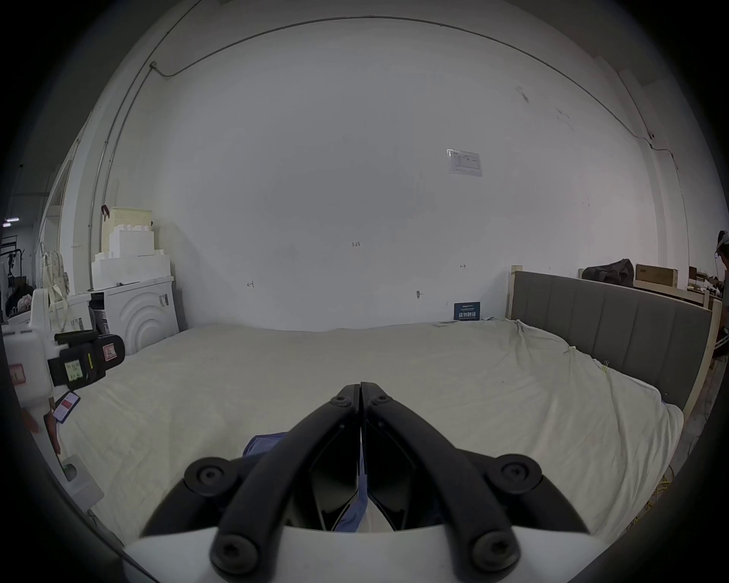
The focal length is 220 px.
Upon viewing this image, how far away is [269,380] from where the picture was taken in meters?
0.612

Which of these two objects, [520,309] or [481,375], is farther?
[520,309]

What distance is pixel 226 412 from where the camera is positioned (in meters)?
0.430

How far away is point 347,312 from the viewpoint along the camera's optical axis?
1187mm

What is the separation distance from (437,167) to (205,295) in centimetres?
165.6

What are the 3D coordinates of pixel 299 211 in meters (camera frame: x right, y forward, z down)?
(-0.360, 1.109, -0.446)

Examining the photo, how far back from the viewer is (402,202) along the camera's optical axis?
1100mm

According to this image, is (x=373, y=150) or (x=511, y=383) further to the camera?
(x=373, y=150)

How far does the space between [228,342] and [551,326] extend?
151.9 cm

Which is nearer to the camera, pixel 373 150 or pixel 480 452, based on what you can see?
pixel 480 452

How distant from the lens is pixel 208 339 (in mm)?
916

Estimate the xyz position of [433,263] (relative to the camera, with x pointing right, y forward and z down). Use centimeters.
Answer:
(38.1, 114.9, -15.6)

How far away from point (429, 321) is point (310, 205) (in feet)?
3.054

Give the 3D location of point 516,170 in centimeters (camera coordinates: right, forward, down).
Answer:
(100.2, 104.6, -80.1)

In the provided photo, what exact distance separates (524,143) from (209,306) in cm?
245.1

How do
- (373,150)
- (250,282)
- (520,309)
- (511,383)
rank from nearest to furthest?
(511,383) → (520,309) → (373,150) → (250,282)

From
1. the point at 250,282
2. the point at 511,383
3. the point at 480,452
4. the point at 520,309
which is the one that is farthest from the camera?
the point at 250,282

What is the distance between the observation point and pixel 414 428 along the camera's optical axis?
65 millimetres

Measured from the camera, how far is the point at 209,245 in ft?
3.722

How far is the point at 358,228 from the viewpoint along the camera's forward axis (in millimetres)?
1123

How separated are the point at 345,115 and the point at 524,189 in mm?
1232

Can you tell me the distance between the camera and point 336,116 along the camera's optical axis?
1.010m

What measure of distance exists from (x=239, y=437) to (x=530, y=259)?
5.467 feet
